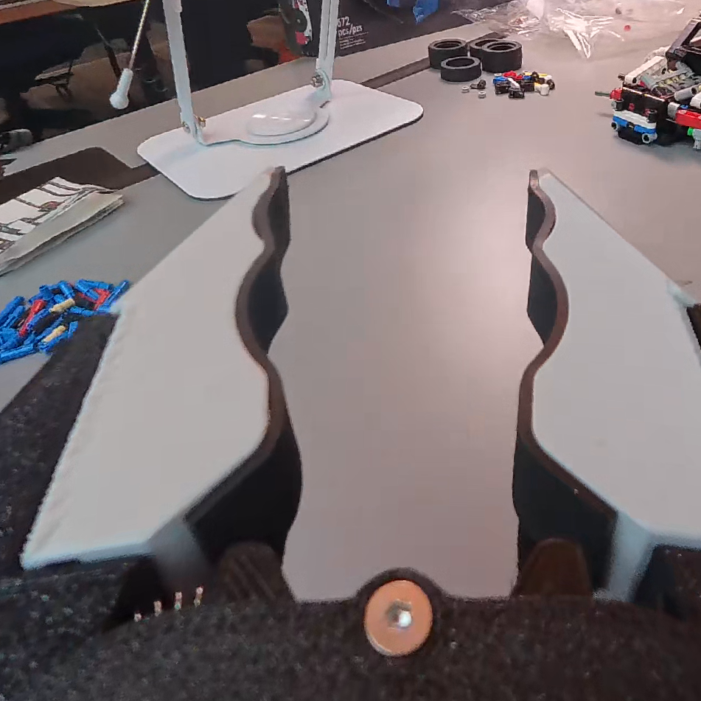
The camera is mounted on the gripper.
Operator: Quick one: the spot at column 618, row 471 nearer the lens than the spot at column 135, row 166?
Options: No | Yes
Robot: Yes
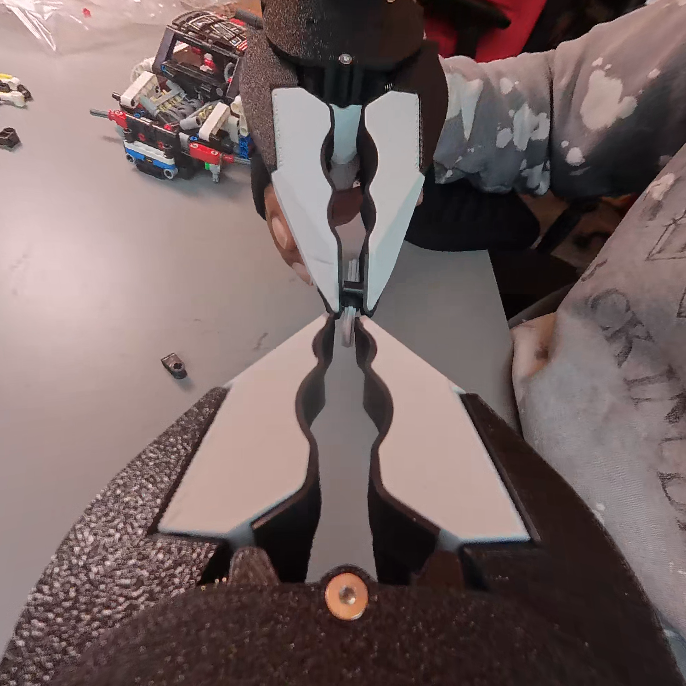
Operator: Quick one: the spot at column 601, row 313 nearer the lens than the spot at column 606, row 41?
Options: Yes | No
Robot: Yes
